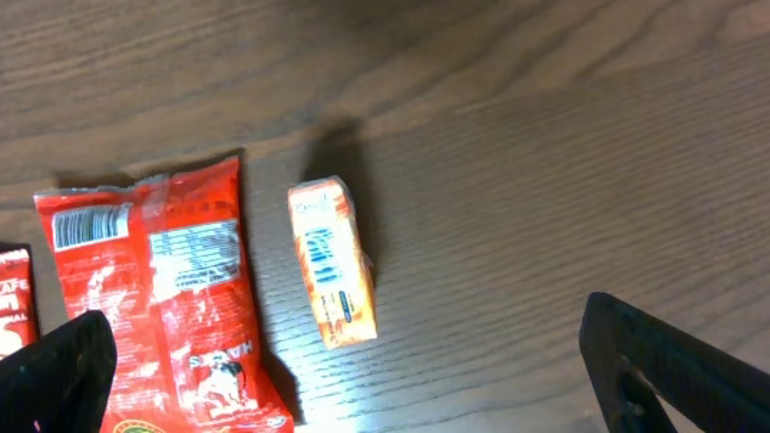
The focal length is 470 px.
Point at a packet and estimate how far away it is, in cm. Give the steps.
Position in the image: (329, 251)
Edges: (312, 182), (354, 343)
Apparent span = sqrt((354 - 312)^2 + (343 - 182)^2) = 166 px
Physical span: about 7.6 cm
Distance = focal length * physical span / apparent span = 470 * 7.6 / 166 = 21.5 cm
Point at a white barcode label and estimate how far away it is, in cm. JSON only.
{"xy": [86, 225], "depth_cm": 23.5}
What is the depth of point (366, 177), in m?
0.259
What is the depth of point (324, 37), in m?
0.259
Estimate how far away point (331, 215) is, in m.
0.206
